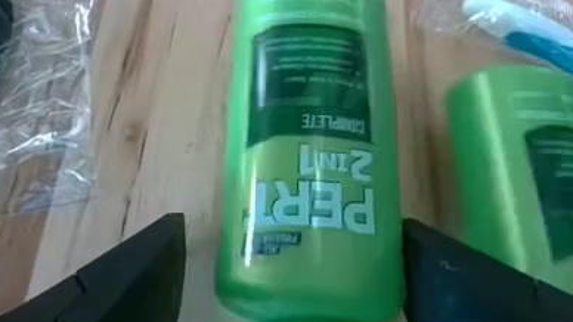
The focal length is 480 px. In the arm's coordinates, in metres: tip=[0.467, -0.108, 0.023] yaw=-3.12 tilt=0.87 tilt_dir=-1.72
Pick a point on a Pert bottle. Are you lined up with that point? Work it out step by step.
Pert bottle: pixel (309, 175)
Where the gripper would land if it went straight down: (289, 246)
Gap right in the image ≈ -0.001 m
Gap up in the image ≈ 0.008 m
Image right, in the arm's axes = (cos(yaw), sin(yaw)) = (cos(-3.12), sin(-3.12)) = (-1.000, -0.022)
Image up, in the arm's axes = (-sin(yaw), cos(yaw)) = (0.022, -1.000)
Move = gap right × image right + gap up × image up = -0.001 × (-1.000, -0.022) + 0.008 × (0.022, -1.000) = (0.001, -0.008) m
New position = tip + move = (0.467, -0.108) + (0.001, -0.008) = (0.468, -0.116) m
Distance to move = √(0.001² + (-0.008)²) = 0.008 m
Lined up (within 0.02 m)? 0.008 < 0.02, so yes
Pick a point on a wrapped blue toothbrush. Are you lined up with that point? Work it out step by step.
Wrapped blue toothbrush: pixel (569, 42)
Where the gripper would land if it went straight down: (289, 246)
Gap right in the image ≈ 0.085 m
Gap up in the image ≈ 0.063 m
Image right, in the arm's axes = (cos(yaw), sin(yaw)) = (cos(-3.12), sin(-3.12)) = (-1.000, -0.022)
Image up, in the arm's axes = (-sin(yaw), cos(yaw)) = (0.022, -1.000)
Move = gap right × image right + gap up × image up = 0.085 × (-1.000, -0.022) + 0.063 × (0.022, -1.000) = (-0.084, -0.065) m
New position = tip + move = (0.467, -0.108) + (-0.084, -0.065) = (0.383, -0.173) m
Distance to move = √((-0.084)² + (-0.065)²) = 0.106 m
Lined up (within 0.02 m)? 0.106 ≥ 0.02, so no
